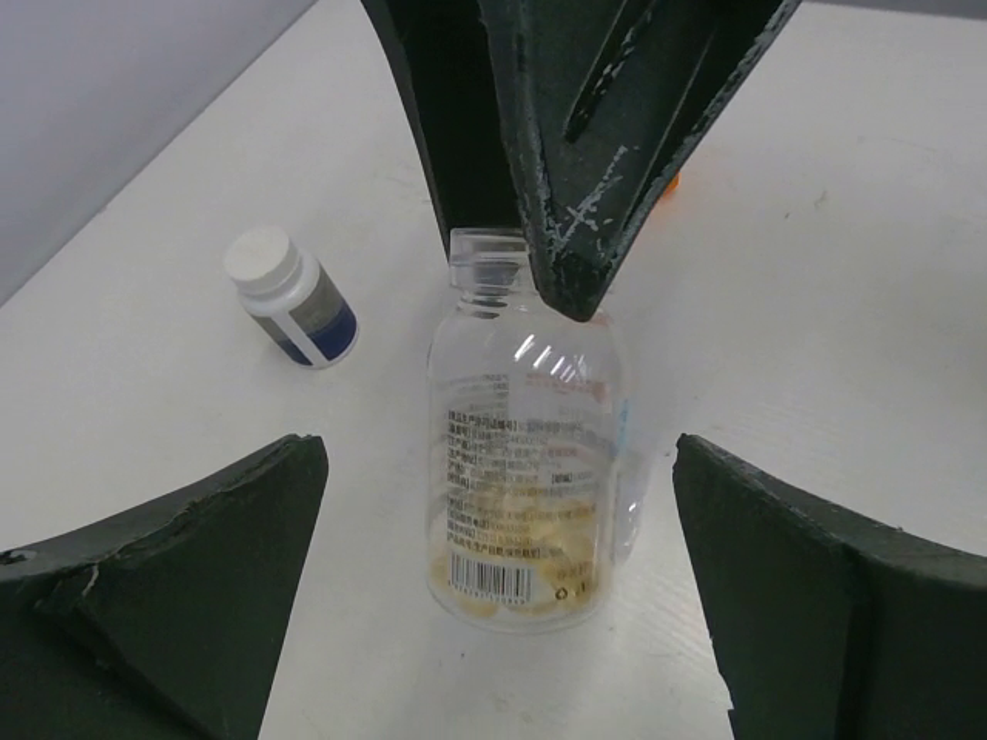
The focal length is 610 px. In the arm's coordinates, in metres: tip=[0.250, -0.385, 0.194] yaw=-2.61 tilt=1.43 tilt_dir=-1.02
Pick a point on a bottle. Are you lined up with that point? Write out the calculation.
Bottle: at (526, 381)
Where the gripper would land, going straight down: (494, 449)
Offset right in the image ≈ 0.011 m
Offset up in the image ≈ 0.004 m
Image right, in the arm's axes = (cos(yaw), sin(yaw)) = (cos(-2.61), sin(-2.61)) = (-0.862, -0.507)
Image up, in the arm's axes = (-sin(yaw), cos(yaw)) = (0.507, -0.862)
Move = offset right × image right + offset up × image up = 0.011 × (-0.862, -0.507) + 0.004 × (0.507, -0.862) = (-0.007, -0.009) m
New position = tip + move = (0.250, -0.385) + (-0.007, -0.009) = (0.243, -0.394) m
Length of the move = √((-0.007)² + (-0.009)²) = 0.011 m
Lined up (within 0.02 m)? 0.011 < 0.02, so yes
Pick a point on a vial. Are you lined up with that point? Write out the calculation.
Vial: at (282, 284)
Where the gripper would land, going straight down: (494, 449)
Offset right in the image ≈ -0.138 m
Offset up in the image ≈ 0.152 m
Image right, in the arm's axes = (cos(yaw), sin(yaw)) = (cos(-2.61), sin(-2.61)) = (-0.862, -0.507)
Image up, in the arm's axes = (-sin(yaw), cos(yaw)) = (0.507, -0.862)
Move = offset right × image right + offset up × image up = -0.138 × (-0.862, -0.507) + 0.152 × (0.507, -0.862) = (0.196, -0.061) m
New position = tip + move = (0.250, -0.385) + (0.196, -0.061) = (0.446, -0.446) m
Length of the move = √(0.196² + (-0.061)²) = 0.205 m
Lined up (within 0.02 m)? 0.205 ≥ 0.02, so no
